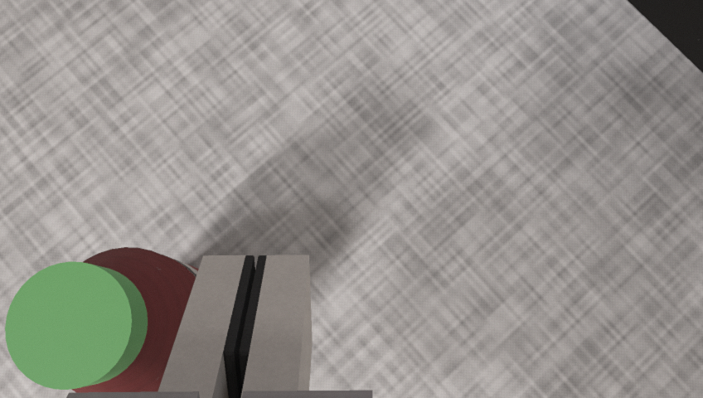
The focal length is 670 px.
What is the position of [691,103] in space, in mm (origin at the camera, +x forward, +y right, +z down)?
(310, 157, -44)

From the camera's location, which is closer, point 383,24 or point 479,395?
point 479,395

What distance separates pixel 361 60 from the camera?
1.028 feet

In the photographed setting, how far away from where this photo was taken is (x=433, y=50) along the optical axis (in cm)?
31.4

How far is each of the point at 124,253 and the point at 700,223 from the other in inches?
9.63

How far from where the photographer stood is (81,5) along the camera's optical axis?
0.318m

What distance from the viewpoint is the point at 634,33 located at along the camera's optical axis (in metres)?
0.317

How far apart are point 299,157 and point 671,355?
0.600 ft

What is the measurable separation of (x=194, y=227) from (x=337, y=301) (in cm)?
7.1

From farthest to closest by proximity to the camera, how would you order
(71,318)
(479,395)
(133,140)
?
(133,140) > (479,395) > (71,318)

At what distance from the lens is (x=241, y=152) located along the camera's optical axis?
0.305 metres

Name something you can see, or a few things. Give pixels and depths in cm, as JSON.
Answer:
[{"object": "bottle", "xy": [100, 321], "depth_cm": 16.0}]

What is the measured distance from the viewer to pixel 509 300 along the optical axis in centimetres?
29.3

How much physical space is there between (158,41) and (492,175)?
0.546 ft

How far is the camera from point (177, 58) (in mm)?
313

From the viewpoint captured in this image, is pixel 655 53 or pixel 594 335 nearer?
pixel 594 335

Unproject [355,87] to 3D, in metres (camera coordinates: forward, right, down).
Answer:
(0.311, 0.002, -0.051)

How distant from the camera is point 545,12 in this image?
318 mm
